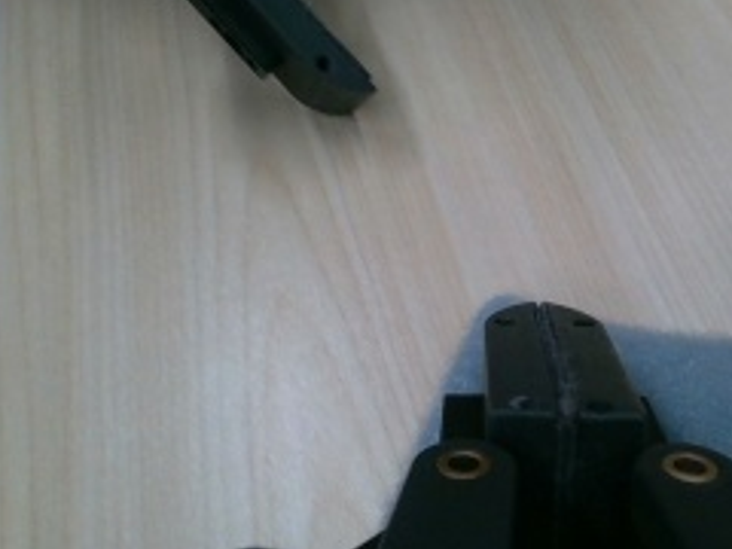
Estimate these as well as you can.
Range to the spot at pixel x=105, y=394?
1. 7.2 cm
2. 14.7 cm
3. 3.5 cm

2

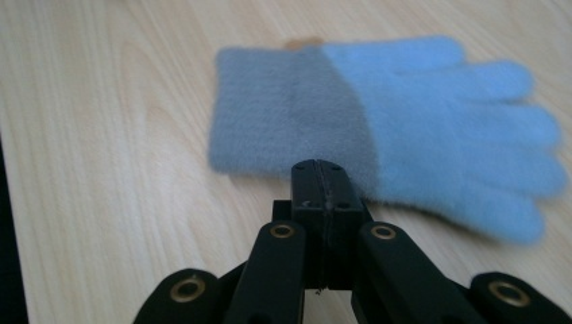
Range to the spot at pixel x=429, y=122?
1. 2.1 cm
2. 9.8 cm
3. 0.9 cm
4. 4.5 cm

2

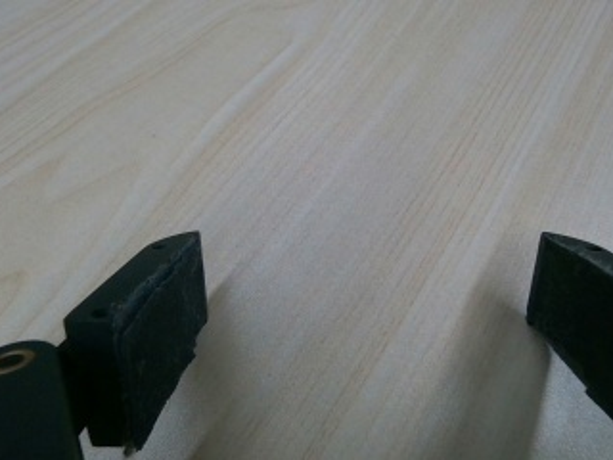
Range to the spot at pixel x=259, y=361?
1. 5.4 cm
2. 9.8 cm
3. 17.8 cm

2

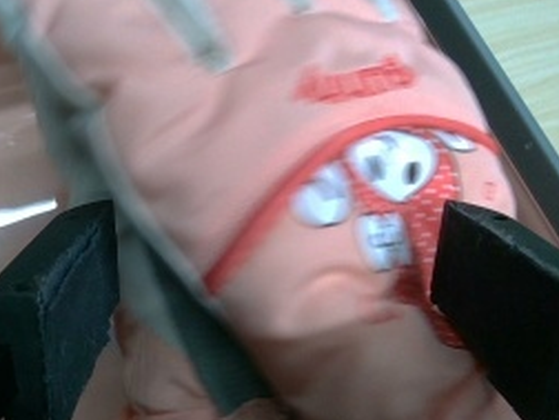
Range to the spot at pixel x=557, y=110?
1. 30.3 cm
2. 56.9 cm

1

